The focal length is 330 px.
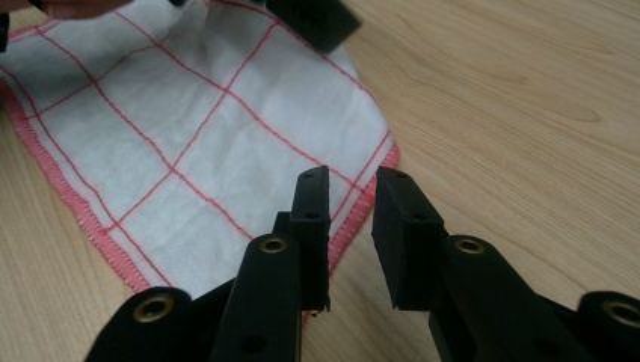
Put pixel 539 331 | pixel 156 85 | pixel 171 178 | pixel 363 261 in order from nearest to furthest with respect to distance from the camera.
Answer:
pixel 539 331 → pixel 363 261 → pixel 171 178 → pixel 156 85

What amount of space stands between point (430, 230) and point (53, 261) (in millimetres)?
154

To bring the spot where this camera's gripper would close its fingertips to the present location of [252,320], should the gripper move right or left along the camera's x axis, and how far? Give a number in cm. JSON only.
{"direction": "left", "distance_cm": 1.9}

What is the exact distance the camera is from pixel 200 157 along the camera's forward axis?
16.7 cm

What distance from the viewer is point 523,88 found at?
0.621 ft

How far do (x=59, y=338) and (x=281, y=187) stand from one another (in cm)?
10.2

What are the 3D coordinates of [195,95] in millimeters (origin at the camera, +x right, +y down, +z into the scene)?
(-72, -49, 190)

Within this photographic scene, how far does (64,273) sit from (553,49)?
0.29 m

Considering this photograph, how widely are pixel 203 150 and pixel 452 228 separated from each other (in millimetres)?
126

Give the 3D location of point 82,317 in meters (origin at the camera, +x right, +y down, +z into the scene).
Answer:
(-0.091, 0.053, 0.125)

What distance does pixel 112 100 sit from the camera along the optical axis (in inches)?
7.56

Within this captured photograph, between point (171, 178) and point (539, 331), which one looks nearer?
point (539, 331)

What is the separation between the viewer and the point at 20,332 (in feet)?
0.40

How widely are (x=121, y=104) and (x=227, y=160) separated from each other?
0.08m

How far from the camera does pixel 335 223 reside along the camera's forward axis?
14.4cm

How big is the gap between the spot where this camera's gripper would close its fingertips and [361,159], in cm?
5.3

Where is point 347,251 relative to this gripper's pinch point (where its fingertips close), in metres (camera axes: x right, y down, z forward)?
(0.003, 0.023, 0.025)

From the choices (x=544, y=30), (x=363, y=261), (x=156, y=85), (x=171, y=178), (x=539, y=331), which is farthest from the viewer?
(x=544, y=30)

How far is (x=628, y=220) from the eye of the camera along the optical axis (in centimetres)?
14.2

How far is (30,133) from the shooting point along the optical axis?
17.8cm

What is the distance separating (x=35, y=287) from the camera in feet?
0.43

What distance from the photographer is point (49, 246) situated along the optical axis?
0.14 metres

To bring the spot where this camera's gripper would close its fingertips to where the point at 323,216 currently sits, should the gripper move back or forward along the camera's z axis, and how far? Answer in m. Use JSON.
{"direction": "back", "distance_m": 0.035}

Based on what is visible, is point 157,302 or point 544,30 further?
point 544,30

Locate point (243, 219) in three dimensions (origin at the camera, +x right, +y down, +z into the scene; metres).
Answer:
(-0.034, 0.017, 0.147)

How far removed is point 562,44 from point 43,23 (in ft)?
1.17

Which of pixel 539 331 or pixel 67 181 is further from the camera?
pixel 67 181
